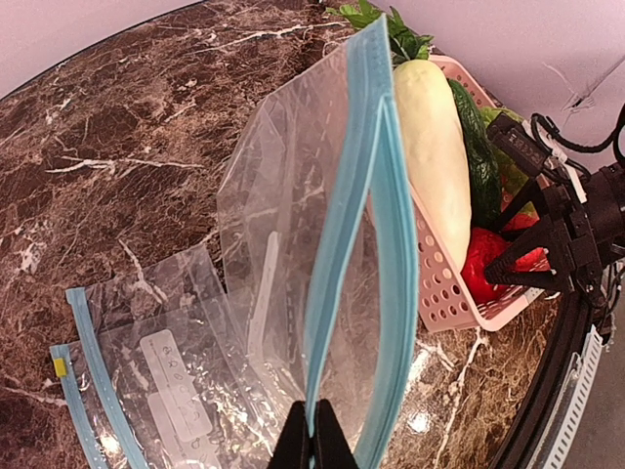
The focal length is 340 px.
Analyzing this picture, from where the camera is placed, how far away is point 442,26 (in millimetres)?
562

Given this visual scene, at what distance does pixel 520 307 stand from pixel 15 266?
17.39 inches

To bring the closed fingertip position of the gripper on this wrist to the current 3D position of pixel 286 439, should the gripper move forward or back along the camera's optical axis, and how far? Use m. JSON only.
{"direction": "back", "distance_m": 0.023}

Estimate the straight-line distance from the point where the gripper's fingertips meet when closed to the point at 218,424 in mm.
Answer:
171

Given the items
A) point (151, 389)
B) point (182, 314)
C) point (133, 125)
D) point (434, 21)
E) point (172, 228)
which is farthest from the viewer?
point (434, 21)

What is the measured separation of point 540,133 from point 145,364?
0.351 m

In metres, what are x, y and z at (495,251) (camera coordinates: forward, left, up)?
(0.271, -0.174, -0.014)

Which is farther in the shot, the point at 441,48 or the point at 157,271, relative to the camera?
the point at 441,48

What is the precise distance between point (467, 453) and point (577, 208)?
0.245 metres

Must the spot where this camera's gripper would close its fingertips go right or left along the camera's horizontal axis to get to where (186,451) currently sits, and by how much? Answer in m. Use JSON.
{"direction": "left", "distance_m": 0.092}

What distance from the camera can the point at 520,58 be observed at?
491 millimetres

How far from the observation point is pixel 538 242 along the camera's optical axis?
0.210 m

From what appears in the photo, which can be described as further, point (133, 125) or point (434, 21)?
point (434, 21)

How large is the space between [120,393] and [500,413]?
1.181 ft

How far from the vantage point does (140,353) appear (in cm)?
23.1

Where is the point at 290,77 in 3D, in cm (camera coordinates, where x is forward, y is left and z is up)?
(39.6, 1.7, 20.1)

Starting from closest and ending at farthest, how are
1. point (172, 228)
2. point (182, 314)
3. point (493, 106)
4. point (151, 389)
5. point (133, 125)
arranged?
1. point (151, 389)
2. point (182, 314)
3. point (172, 228)
4. point (133, 125)
5. point (493, 106)

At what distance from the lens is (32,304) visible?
0.219m

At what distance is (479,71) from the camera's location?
1.885ft

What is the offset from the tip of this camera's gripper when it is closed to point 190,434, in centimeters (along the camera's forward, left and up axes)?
(12.0, 8.8, -9.6)

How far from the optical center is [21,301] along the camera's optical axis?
0.710ft

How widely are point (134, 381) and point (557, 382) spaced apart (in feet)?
1.507

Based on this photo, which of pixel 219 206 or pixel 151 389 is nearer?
pixel 151 389

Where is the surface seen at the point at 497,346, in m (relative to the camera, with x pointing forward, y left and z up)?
(0.308, -0.210, -0.120)

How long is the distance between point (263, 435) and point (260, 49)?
44.8 centimetres

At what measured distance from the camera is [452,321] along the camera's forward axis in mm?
259

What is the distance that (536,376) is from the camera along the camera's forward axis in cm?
30.4
